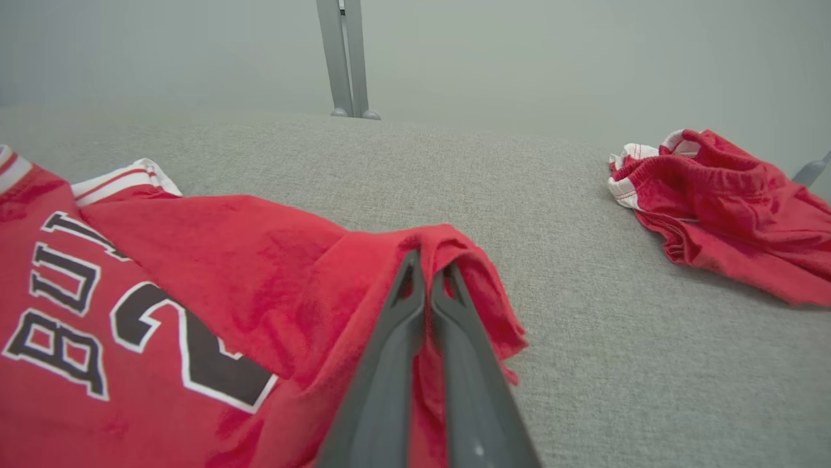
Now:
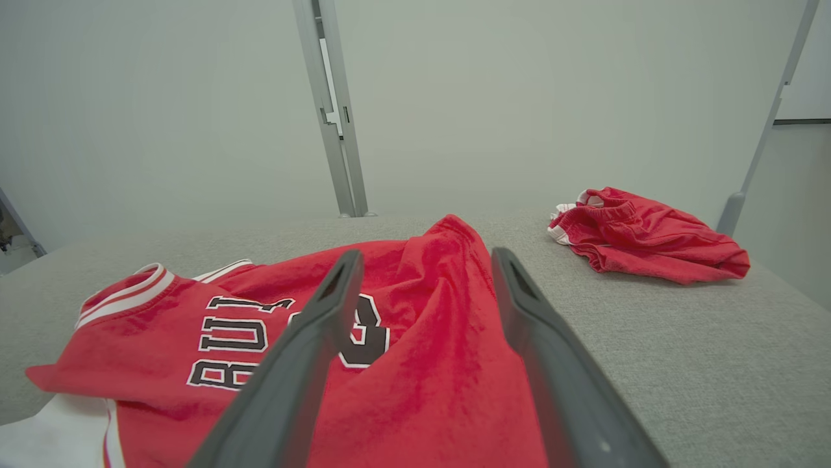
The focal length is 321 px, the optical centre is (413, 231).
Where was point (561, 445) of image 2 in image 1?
on the gripper
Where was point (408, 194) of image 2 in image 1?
[420, 95]
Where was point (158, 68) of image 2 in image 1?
out of view
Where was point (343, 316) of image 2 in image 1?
on the gripper
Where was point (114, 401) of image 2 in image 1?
out of view
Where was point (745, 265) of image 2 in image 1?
out of view
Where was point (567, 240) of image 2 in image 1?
[635, 203]
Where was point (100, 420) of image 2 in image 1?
out of view
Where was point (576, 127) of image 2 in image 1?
[658, 35]
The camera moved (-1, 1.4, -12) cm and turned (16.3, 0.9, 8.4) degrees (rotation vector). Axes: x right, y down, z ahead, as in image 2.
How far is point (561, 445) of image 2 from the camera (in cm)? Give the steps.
Match in image 1: it moves with the camera, so can't triangulate
Depth by eye ≈ 5.9 cm
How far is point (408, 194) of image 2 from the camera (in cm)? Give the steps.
Match in image 1: (420, 95)
Lens distortion: small
Without the rotation = (420, 95) rotated by (-16.3, -0.9, -8.4) degrees = (403, 194)
Parallax in x = 403 - 408 = -5 px, too small to triangulate
Depth by eye ≈ 81.7 cm
